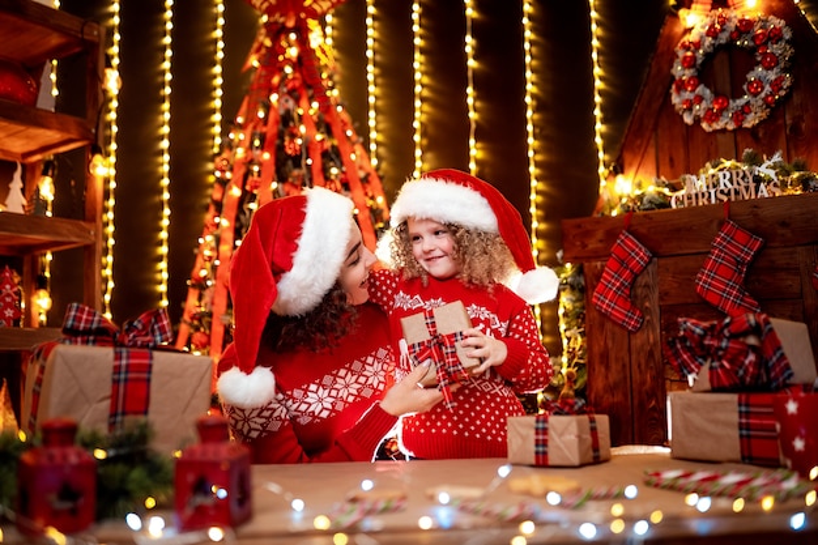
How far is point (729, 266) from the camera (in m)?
3.020
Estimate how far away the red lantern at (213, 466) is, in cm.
89.1
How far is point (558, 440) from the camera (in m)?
1.322
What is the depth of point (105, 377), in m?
1.205
